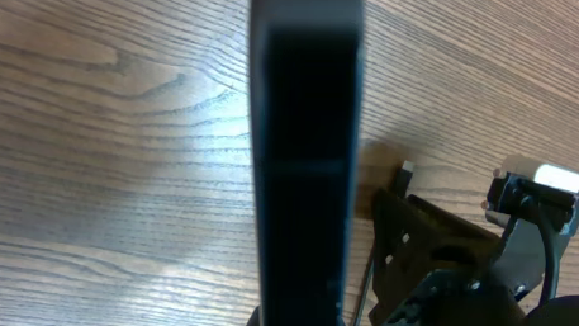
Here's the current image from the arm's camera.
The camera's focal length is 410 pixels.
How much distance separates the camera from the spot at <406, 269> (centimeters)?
24.2 centimeters

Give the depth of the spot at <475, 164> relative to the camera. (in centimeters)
35.2 centimeters

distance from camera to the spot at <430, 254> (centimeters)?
23.3 centimeters

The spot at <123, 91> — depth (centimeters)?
25.4 centimeters

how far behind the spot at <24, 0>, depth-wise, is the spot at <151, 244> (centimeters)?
4.4 centimeters

